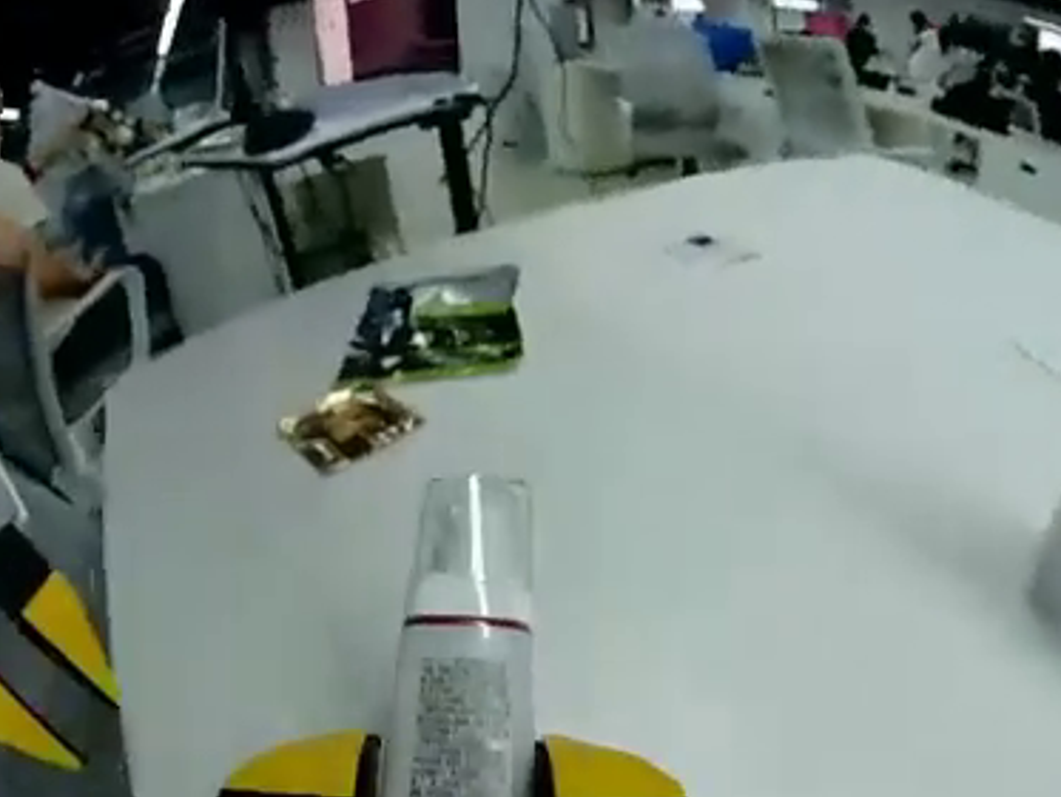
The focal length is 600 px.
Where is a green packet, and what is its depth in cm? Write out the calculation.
Position in the image: (442, 325)
Edges: (354, 337), (515, 316)
Apparent size = sqrt((515 - 354)**2 + (337 - 316)**2) = 162 px
Actual size ~ 11.0 cm
Depth = focal length * actual size / apparent size = 600 * 11.0 / 162 = 40.7 cm
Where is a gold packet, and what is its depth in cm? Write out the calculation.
Position in the image: (359, 419)
Edges: (296, 450), (398, 399)
Apparent size = sqrt((398 - 296)**2 + (450 - 399)**2) = 114 px
Actual size ~ 6.4 cm
Depth = focal length * actual size / apparent size = 600 * 6.4 / 114 = 33.7 cm
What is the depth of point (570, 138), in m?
3.086
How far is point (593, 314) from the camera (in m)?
0.383
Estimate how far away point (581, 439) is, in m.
0.286
